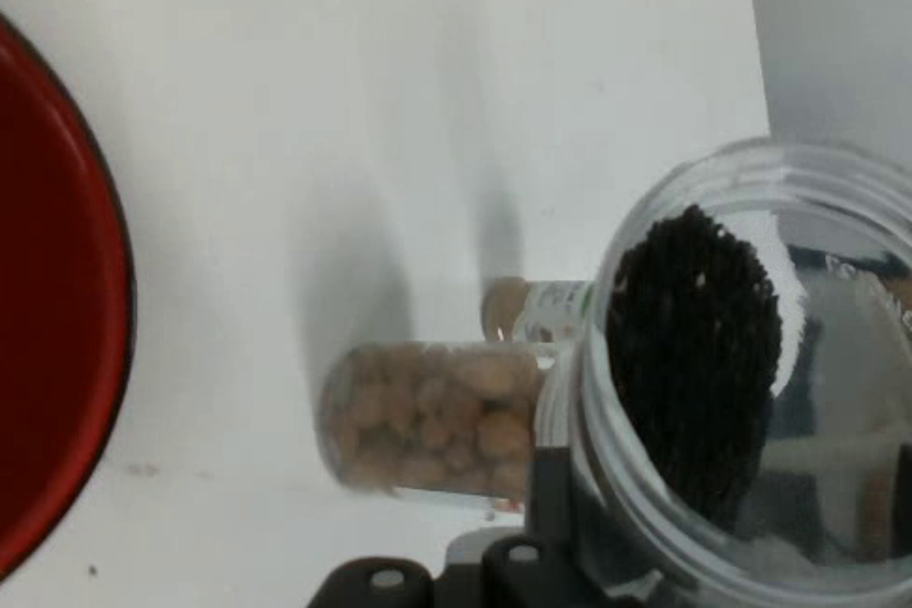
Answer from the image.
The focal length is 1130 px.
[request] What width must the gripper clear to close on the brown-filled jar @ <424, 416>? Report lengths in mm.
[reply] 55 mm
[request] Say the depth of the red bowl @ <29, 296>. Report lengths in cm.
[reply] 30.0 cm
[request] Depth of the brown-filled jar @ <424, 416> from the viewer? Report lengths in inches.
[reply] 16.4 in
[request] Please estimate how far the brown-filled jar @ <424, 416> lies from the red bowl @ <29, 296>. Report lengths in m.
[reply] 0.151 m
